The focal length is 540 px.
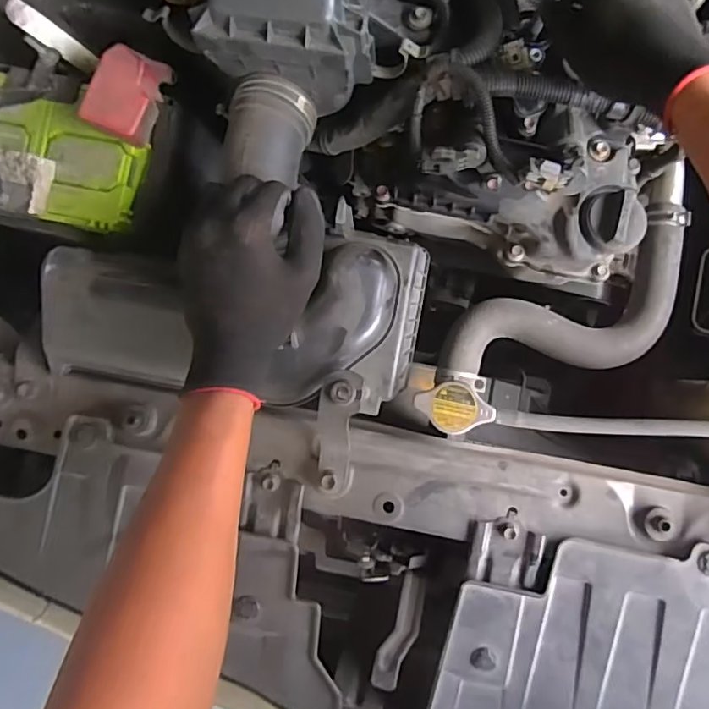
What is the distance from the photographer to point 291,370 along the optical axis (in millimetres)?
436

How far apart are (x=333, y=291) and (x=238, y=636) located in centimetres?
31.6

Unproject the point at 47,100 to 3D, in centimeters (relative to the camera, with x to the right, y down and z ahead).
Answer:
(-27.0, -23.0, 49.8)

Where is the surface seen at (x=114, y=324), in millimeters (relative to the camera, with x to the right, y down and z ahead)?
(-187, -27, 454)

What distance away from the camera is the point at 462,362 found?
521mm

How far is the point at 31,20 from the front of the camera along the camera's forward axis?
19.75 inches

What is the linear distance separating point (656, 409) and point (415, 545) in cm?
37.9

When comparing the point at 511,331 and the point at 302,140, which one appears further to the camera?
the point at 511,331

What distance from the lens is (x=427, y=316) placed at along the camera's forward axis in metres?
0.85

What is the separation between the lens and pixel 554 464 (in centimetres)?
43.8

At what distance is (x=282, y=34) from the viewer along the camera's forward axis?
0.41 m

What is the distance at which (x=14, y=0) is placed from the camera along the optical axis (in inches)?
19.54

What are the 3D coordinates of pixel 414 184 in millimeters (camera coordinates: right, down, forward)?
(56, -156, 477)

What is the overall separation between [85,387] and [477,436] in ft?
1.21

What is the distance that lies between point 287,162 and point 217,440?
0.784ft

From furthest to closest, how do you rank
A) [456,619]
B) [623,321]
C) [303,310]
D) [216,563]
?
[623,321] → [456,619] → [303,310] → [216,563]

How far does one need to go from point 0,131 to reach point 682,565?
678 millimetres

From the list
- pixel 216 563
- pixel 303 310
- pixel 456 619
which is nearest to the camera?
pixel 216 563

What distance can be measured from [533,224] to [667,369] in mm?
321

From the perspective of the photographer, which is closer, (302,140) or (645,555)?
(645,555)

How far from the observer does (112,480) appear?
492 mm

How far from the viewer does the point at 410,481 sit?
457 mm
